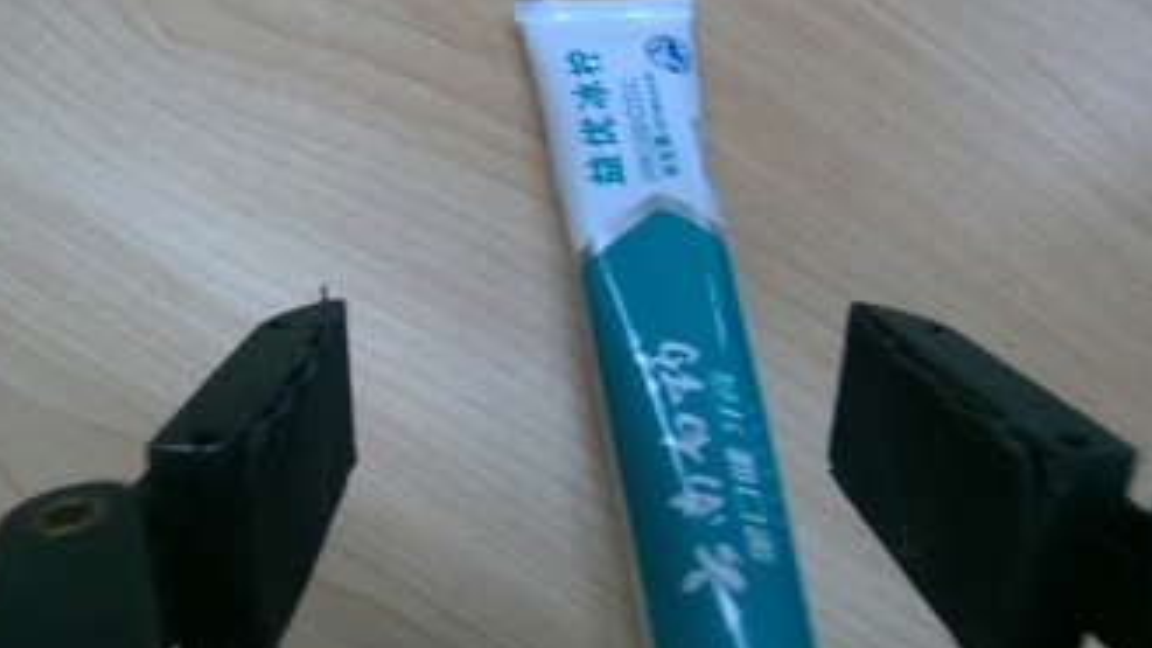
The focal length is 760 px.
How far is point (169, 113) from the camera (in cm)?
17.7
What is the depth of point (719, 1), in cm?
20.7
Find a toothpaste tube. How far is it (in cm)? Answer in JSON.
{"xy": [607, 47], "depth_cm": 18.3}
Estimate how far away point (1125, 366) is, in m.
0.187
